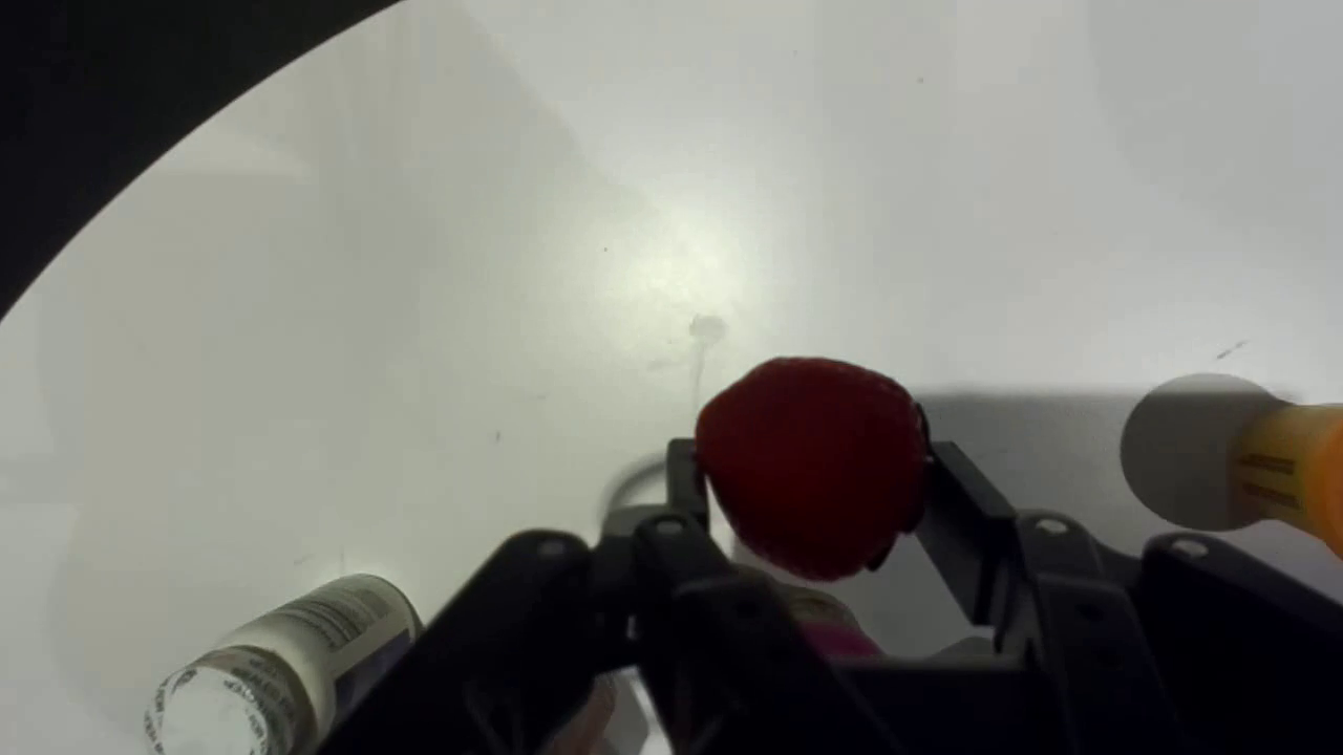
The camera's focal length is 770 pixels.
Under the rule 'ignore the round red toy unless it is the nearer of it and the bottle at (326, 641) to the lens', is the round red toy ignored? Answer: no
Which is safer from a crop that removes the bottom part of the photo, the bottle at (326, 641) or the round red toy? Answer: the round red toy
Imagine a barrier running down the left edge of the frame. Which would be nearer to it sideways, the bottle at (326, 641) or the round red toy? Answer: the bottle
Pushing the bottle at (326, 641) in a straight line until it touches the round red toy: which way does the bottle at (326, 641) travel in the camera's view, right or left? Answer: right
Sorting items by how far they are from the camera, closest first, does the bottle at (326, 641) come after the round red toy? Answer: yes
